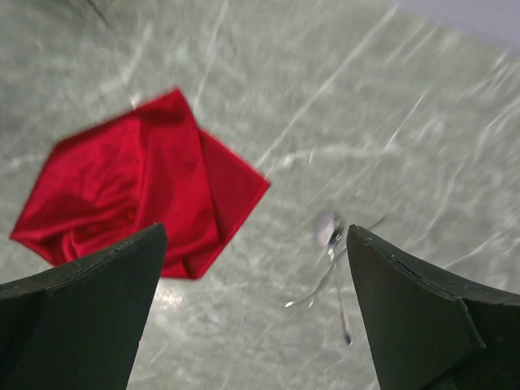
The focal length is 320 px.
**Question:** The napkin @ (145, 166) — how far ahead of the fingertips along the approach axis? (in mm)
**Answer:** 220 millimeters

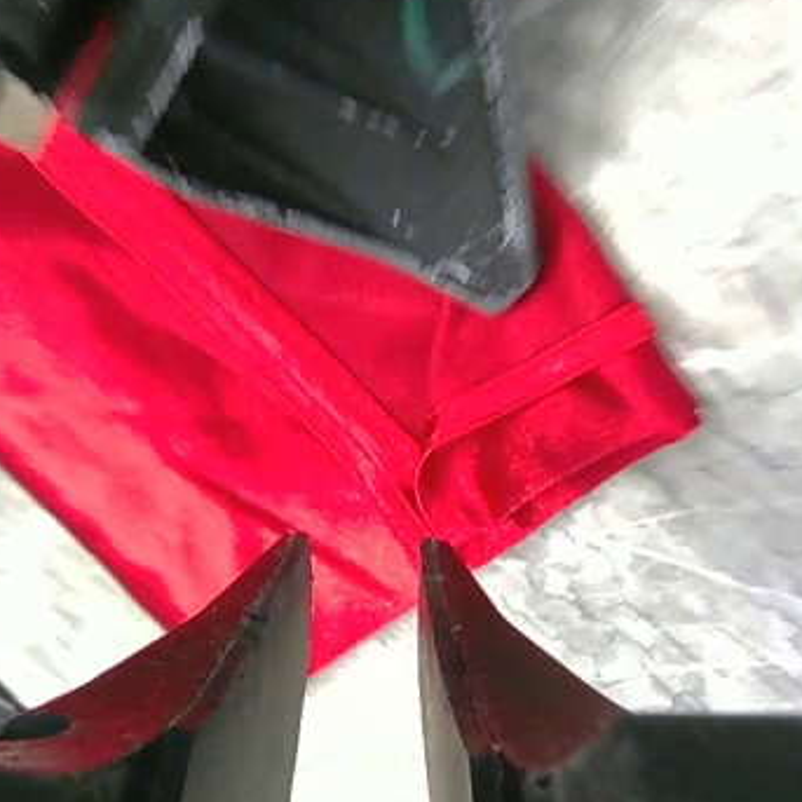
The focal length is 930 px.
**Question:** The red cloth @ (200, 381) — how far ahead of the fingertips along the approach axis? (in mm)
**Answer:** 79 millimeters

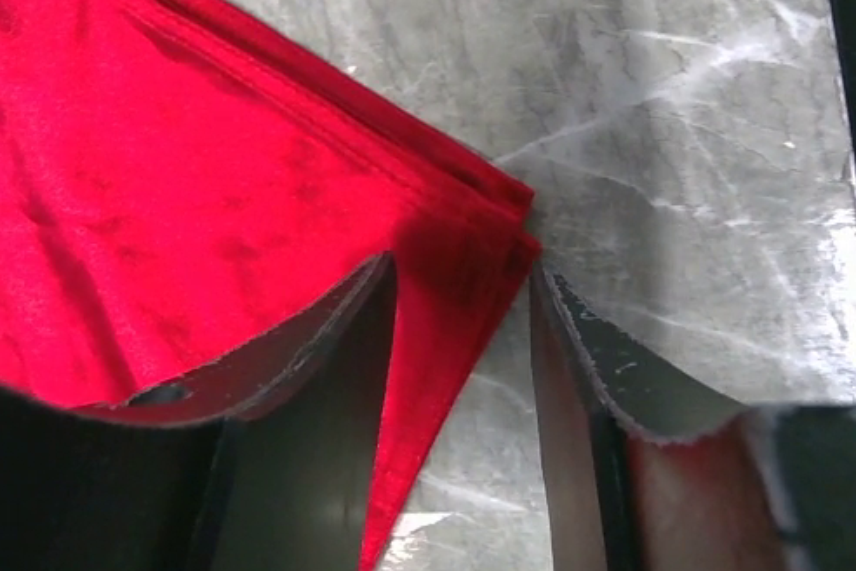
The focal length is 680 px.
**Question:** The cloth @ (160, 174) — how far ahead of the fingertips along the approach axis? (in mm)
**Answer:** 36 millimeters

